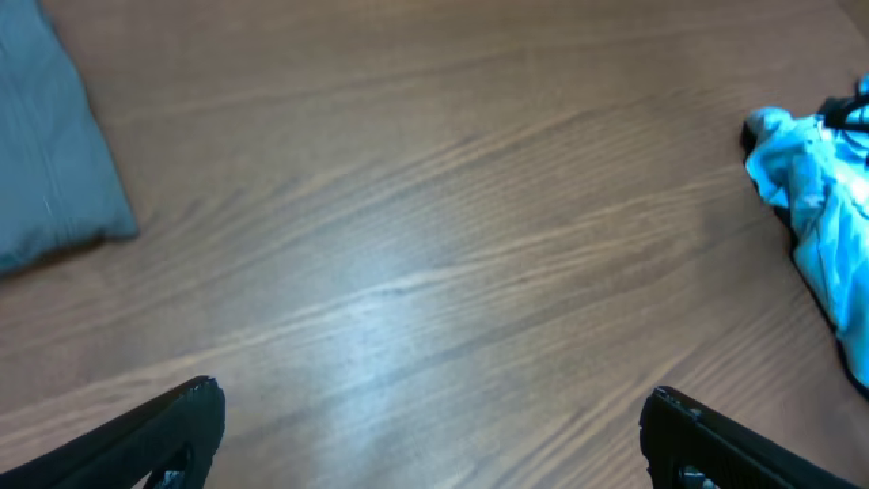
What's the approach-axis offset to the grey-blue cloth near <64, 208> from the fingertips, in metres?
0.211 metres
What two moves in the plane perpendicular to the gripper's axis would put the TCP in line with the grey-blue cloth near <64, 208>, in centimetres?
left by 25.7 centimetres / down by 3.8 centimetres
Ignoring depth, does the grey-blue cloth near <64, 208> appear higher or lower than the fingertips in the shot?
higher
